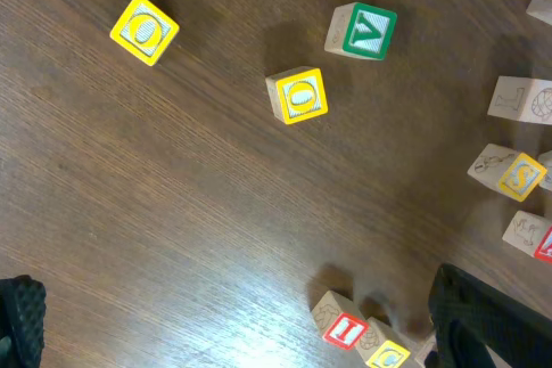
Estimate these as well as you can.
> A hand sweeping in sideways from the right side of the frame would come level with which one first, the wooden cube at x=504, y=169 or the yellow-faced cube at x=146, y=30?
the wooden cube
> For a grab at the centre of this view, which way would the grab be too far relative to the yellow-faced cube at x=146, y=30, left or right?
right
